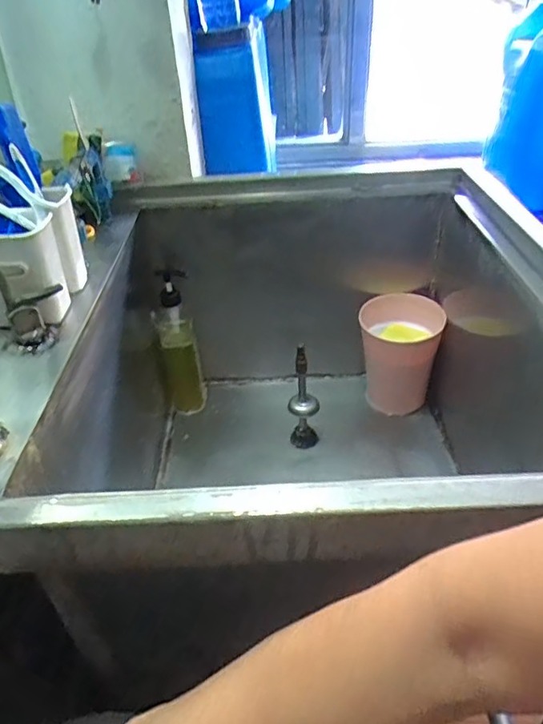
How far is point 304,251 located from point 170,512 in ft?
2.586

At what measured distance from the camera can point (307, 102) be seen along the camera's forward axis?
87.93 inches

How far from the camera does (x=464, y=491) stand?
1.179 feet

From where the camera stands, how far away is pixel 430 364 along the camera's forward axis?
0.973 m

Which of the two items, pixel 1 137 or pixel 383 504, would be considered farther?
pixel 1 137

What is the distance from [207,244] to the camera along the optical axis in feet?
3.328

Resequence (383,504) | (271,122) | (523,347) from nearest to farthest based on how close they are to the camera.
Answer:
(383,504) < (523,347) < (271,122)

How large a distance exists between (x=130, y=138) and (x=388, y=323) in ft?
1.914

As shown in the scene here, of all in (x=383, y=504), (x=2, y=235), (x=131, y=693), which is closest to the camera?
(x=383, y=504)

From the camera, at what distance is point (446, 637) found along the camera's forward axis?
0.260m

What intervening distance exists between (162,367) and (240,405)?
17.8cm

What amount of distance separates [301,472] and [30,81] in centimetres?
77.7

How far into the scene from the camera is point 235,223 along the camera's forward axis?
0.984 m

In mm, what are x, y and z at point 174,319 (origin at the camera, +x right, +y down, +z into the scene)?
(-180, -80, 1007)

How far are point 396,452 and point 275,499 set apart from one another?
0.661 metres

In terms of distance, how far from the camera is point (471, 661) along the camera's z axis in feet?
0.845

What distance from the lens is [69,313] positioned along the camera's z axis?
0.645 meters

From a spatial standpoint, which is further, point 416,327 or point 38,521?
point 416,327

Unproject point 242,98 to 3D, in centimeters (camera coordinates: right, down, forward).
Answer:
(-6.5, -58.6, 120.1)

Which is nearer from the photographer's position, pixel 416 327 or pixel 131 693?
pixel 131 693

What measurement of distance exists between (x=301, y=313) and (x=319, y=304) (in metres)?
0.042

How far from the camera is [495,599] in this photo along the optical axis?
0.247 m

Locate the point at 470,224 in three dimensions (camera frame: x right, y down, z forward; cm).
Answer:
(32.2, -22.2, 87.4)
